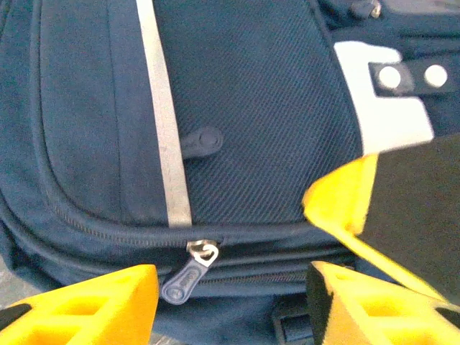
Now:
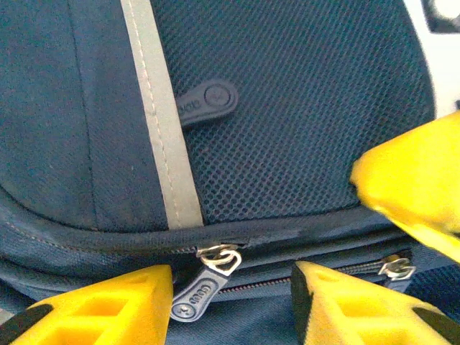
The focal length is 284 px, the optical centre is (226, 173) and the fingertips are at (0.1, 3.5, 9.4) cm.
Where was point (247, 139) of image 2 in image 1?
[227, 170]
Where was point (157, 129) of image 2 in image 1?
[166, 159]
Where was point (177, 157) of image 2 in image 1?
[178, 178]
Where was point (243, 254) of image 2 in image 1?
[220, 249]
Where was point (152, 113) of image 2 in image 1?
[164, 149]
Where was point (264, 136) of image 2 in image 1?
[240, 169]
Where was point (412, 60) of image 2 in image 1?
[347, 114]
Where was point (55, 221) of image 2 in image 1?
[95, 216]
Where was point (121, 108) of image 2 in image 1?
[143, 145]
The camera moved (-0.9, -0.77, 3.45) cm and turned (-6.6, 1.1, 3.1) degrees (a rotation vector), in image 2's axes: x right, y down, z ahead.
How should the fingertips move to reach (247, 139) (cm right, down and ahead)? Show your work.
Match in image 1: (227, 170)
Lens distortion: small
Without the rotation = (227, 170) rotated by (6.6, -1.1, -3.1) degrees = (220, 137)
Parallax in x = 220 - 247 = -27 px
Pixels from centre = 220 - 226 = -6 px
Depth = (focal length * move right - pixels from centre * move ahead) / parallax = (284 * (-0.9) - (-6) * 3.45) / (-27) = (-255.6 - (-20.7)) / (-27) = -234.9 / (-27) = 8.7 cm
Right of the camera = (x - centre x) * depth / focal length = (247 - 226) * 8.7 / 284 = 0.6 cm
Down from the camera = (y - centre y) * depth / focal length = (139 - 173) * 8.7 / 284 = -1.0 cm
From the fingertips = (right, down, depth) - fingertips = (0.6, -1.0, 8.7) - (0.1, 3.5, 9.4) = (0.5, -4.5, -0.7) cm
Would closing now pinch that exact spot? no
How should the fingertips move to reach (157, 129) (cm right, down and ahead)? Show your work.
Match in image 1: (166, 159)
Lens distortion: small
Without the rotation = (166, 159) rotated by (6.6, -1.1, -3.1) degrees = (158, 129)
Parallax in x = 158 - 157 = 1 px, too small to triangulate
Depth ~ 8.5 cm
Right of the camera = (x - centre x) * depth / focal length = (157 - 226) * 8.5 / 284 = -2.1 cm
Down from the camera = (y - centre y) * depth / focal length = (129 - 173) * 8.5 / 284 = -1.3 cm
From the fingertips = (right, down, depth) - fingertips = (-2.1, -1.3, 8.5) - (0.1, 3.5, 9.4) = (-2.2, -4.8, -0.9) cm
Would closing now pinch that exact spot? no
